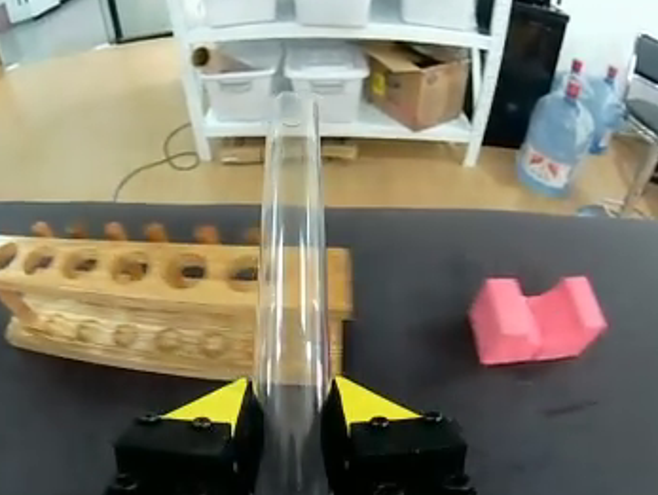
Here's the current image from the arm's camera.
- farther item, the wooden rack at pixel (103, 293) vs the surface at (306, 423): The wooden rack at pixel (103, 293).
